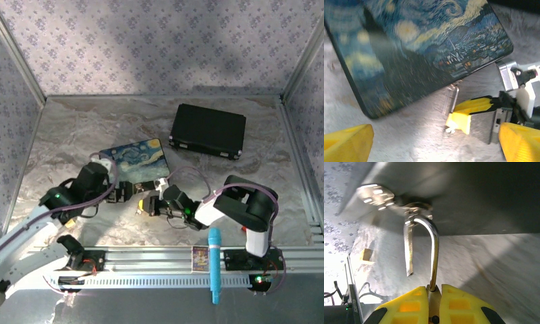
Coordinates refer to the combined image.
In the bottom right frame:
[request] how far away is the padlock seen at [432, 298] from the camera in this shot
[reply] 8 centimetres
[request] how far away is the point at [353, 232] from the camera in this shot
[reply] 50 centimetres
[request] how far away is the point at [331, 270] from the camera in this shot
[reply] 49 centimetres
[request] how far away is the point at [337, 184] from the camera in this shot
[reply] 44 centimetres
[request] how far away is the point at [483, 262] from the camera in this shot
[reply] 10 centimetres
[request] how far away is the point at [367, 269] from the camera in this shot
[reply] 29 centimetres
